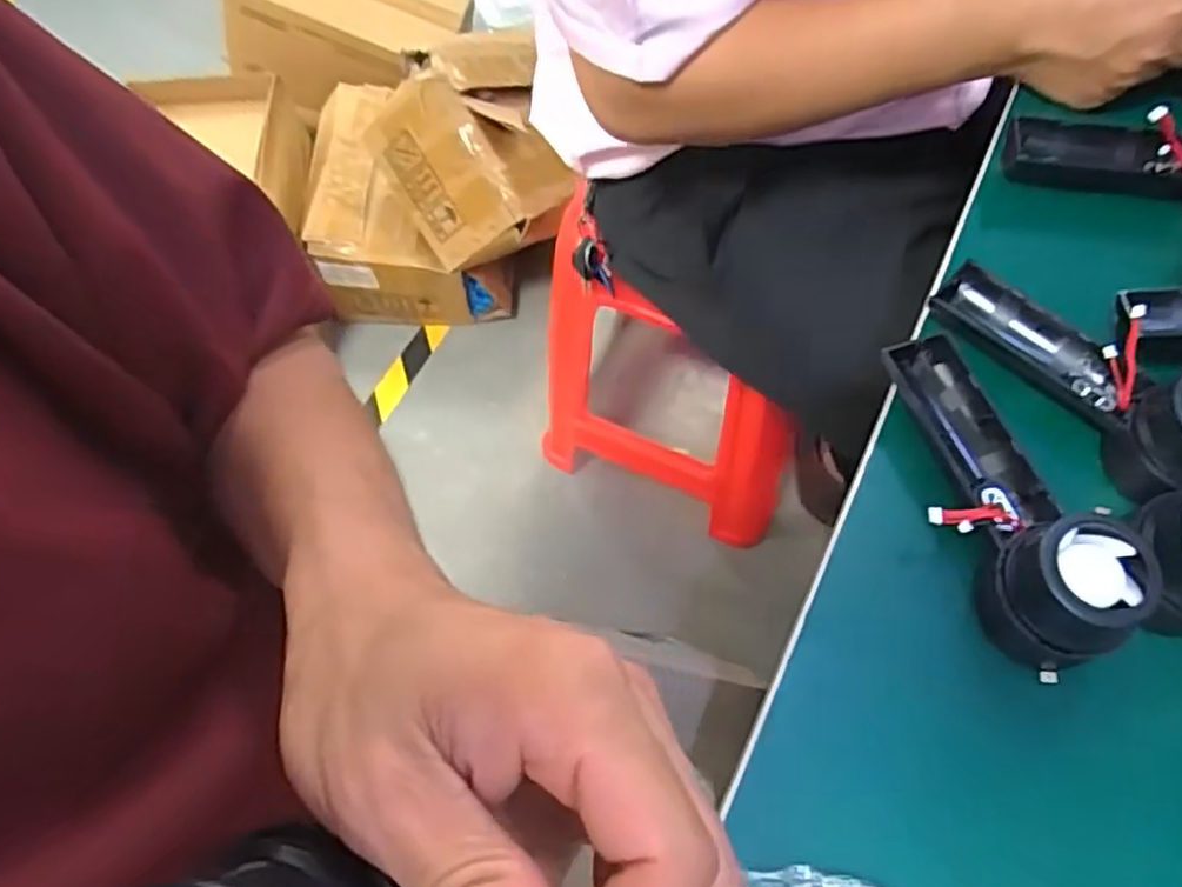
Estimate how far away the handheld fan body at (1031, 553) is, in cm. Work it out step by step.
Edge pixels: (889, 352), (1150, 617)
Real span: about 16.5 cm
Span in pixels = sqrt((1150 - 889)^2 + (617 - 352)^2) = 372 px
Focal length: about 780 px
Distance = focal length * real span / span in pixels = 780 * 16.5 / 372 = 34.6 cm
